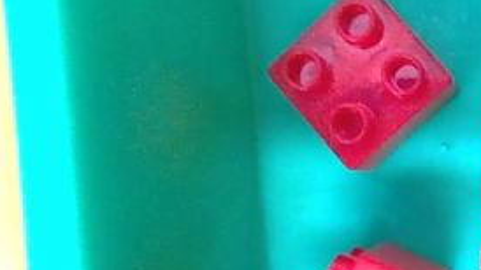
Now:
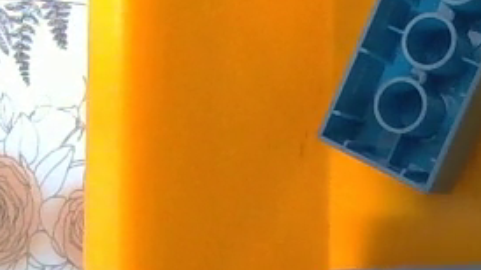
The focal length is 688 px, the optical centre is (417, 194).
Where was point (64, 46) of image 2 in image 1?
out of view
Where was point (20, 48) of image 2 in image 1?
out of view
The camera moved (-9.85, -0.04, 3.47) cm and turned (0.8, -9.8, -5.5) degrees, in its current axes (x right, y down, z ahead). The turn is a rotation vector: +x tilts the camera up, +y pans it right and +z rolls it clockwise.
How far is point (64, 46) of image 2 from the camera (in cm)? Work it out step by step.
In image 1: out of view, so can't triangulate
Estimated depth ~ 22.4 cm
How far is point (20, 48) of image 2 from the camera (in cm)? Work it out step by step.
In image 1: out of view, so can't triangulate
Estimated depth ~ 23.0 cm
